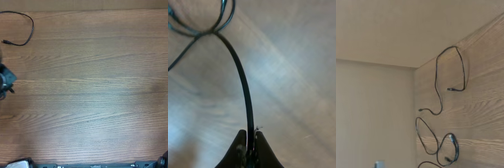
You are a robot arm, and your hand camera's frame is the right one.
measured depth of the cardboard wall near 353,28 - 73.0 cm.
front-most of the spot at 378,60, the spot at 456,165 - The spot at 456,165.
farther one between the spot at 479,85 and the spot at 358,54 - The spot at 358,54.
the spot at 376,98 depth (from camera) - 113.3 cm.
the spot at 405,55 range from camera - 99.6 cm.
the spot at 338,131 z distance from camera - 102.8 cm.
